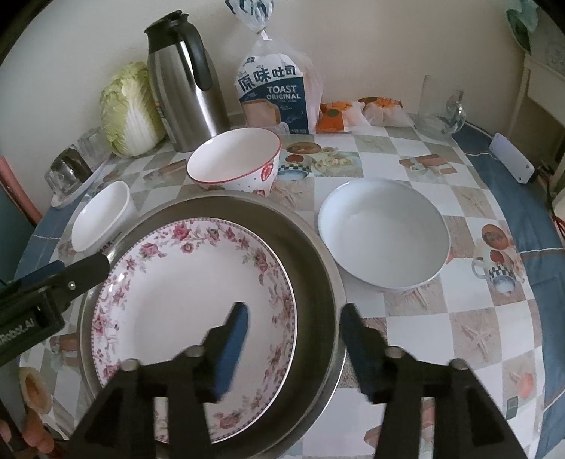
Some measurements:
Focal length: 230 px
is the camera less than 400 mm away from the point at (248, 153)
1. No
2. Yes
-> 2
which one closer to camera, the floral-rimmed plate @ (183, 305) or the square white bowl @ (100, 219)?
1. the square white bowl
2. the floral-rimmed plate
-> 2
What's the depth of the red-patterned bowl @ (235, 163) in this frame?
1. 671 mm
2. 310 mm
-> 2
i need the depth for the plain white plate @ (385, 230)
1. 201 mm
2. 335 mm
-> 1
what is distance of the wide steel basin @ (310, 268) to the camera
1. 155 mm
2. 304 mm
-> 1
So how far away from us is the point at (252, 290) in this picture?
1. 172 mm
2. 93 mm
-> 1
